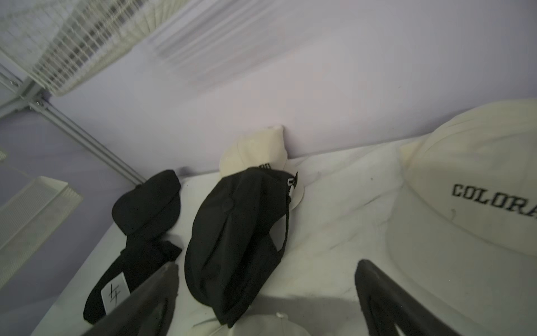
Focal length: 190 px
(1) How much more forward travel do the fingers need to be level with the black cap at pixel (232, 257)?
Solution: 9.2 centimeters
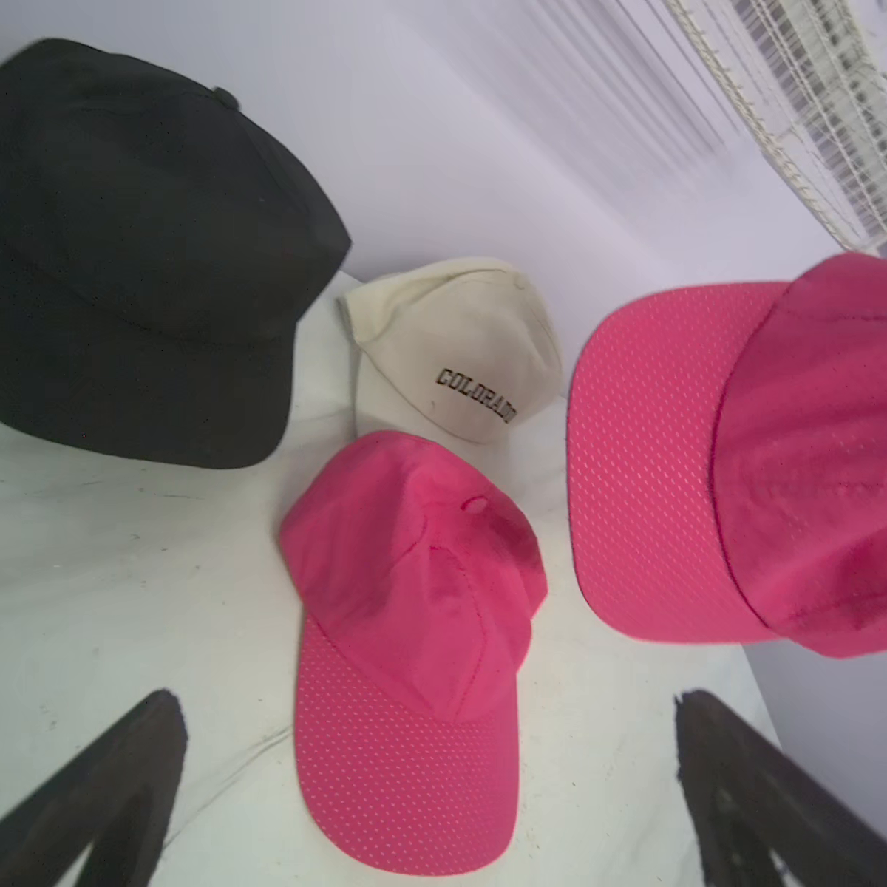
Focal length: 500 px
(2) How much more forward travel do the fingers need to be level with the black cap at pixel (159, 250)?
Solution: 22.0 centimeters
